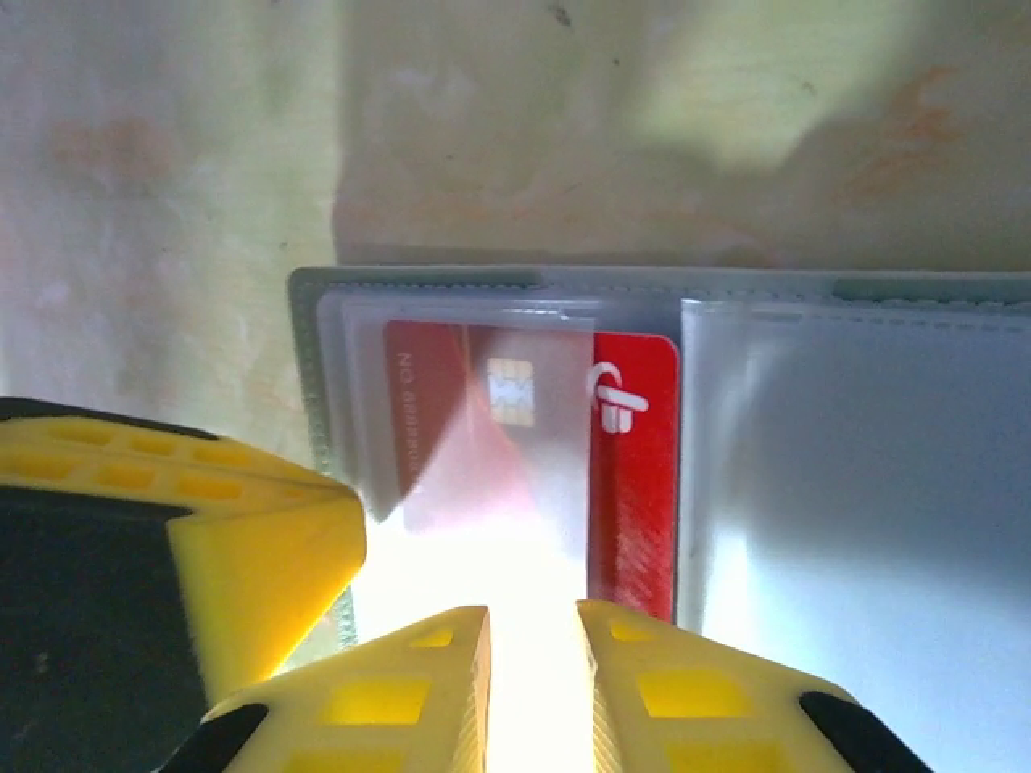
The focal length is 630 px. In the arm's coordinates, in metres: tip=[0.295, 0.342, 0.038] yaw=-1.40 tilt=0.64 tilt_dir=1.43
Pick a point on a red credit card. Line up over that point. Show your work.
Red credit card: pixel (495, 442)
Going straight down, the gripper lands at: (586, 582)
Gap right in the image ≈ -0.016 m
Gap up in the image ≈ 0.023 m
Image right, in the arm's axes = (cos(yaw), sin(yaw)) = (cos(-1.40), sin(-1.40)) = (0.170, -0.985)
Image up, in the arm's axes = (-sin(yaw), cos(yaw)) = (0.985, 0.170)
Move = gap right × image right + gap up × image up = -0.016 × (0.170, -0.985) + 0.023 × (0.985, 0.170) = (0.020, 0.020) m
Goal = tip + move = (0.295, 0.342) + (0.020, 0.020) = (0.315, 0.362) m
Length of the move = √(0.020² + 0.020²) = 0.028 m
Lined up before moving (within 0.02 m)? 0.028 ≥ 0.02, so no
